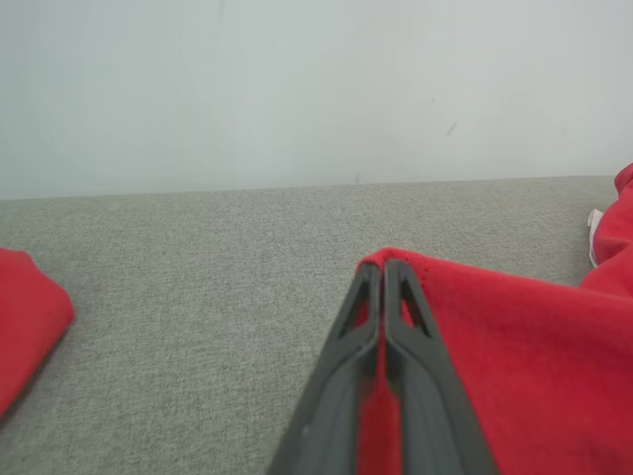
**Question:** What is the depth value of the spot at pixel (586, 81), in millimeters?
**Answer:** 510 millimeters.

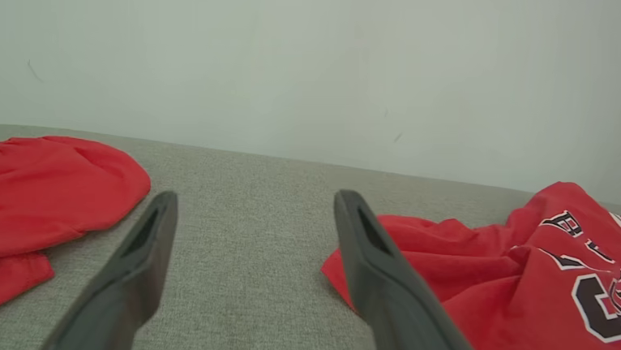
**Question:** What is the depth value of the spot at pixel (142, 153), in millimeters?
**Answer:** 385 millimeters.

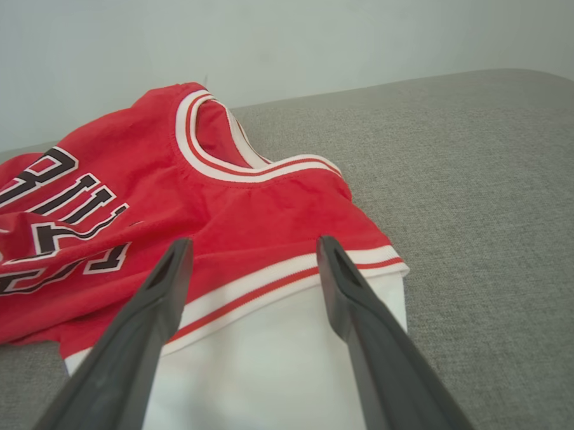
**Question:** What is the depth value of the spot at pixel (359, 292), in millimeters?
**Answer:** 84 millimeters.

